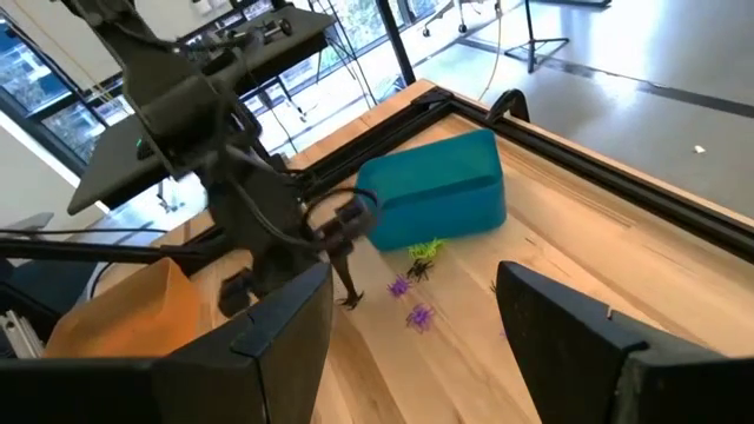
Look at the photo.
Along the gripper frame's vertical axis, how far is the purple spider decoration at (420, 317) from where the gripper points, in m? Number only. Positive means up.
-0.192
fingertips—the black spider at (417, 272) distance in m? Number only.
0.346
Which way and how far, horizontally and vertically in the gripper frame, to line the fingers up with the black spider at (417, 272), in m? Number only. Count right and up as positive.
(0.028, -0.170)
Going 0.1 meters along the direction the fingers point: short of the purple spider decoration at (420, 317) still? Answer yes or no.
Yes.
